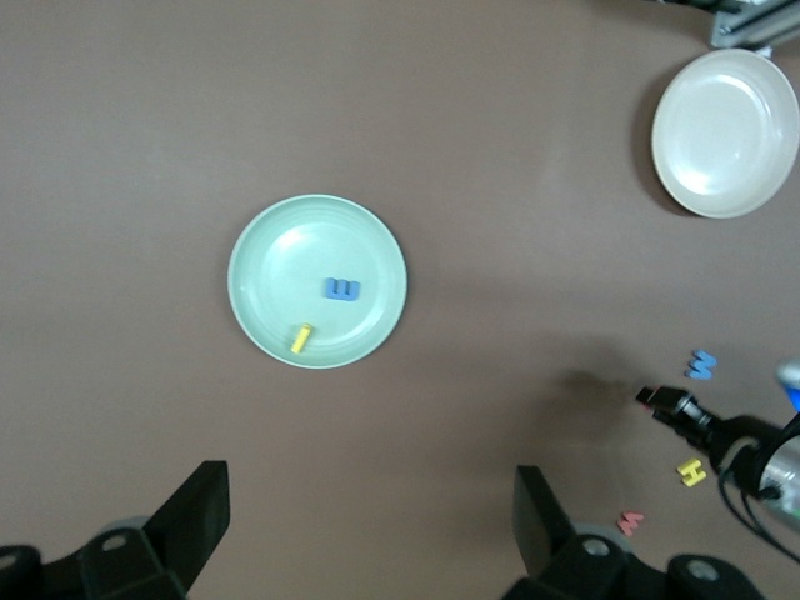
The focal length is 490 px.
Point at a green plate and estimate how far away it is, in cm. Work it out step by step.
Pixel: (269, 269)
Edges: (228, 281), (406, 281)
Apparent span = 406 - 228 = 178 px
Physical span: about 20.2 cm
Depth = focal length * physical span / apparent span = 490 * 20.2 / 178 = 55.6 cm
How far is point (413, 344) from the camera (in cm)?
60.3
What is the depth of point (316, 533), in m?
0.624
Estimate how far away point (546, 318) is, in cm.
62.2
